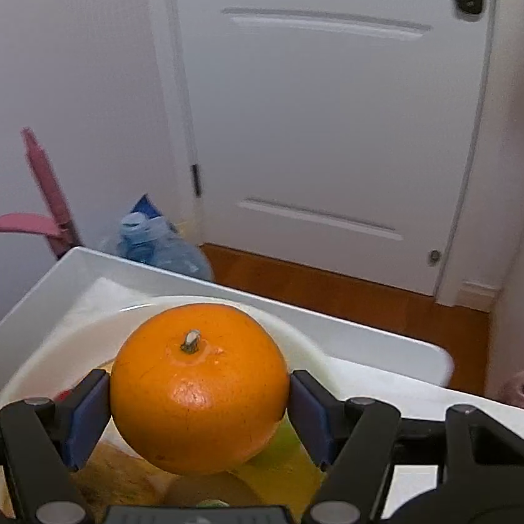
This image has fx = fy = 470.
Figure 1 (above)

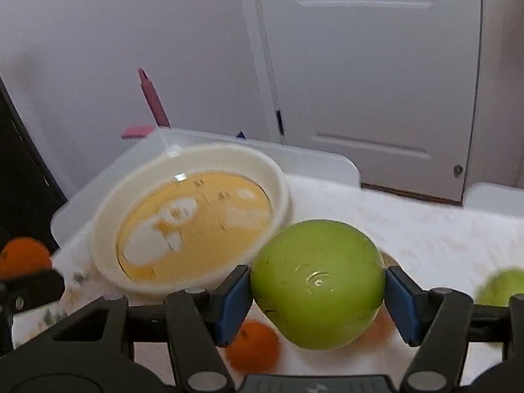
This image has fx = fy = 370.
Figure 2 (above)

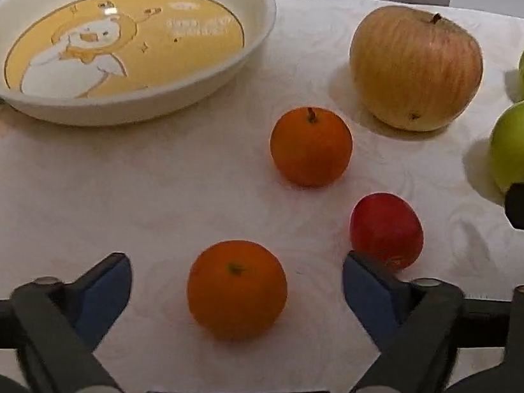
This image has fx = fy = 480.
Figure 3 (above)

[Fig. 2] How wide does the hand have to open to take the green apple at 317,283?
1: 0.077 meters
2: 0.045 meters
2: 0.045 meters
